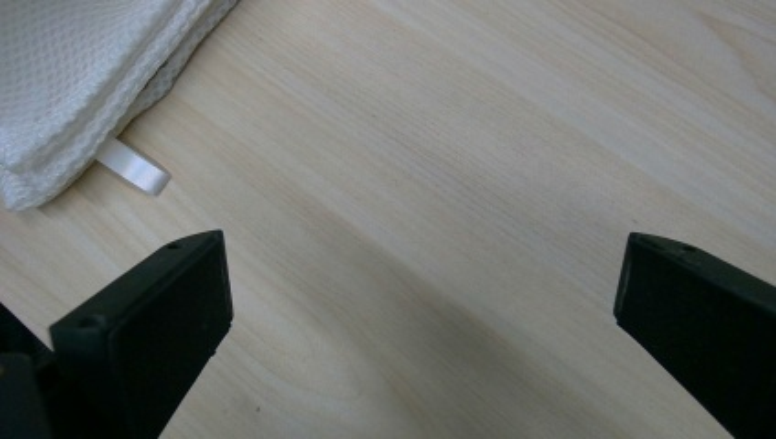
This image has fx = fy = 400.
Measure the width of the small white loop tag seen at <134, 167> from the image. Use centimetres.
The small white loop tag seen at <134, 167>: about 1.3 cm.

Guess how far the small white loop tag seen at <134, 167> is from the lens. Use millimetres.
Around 162 mm.

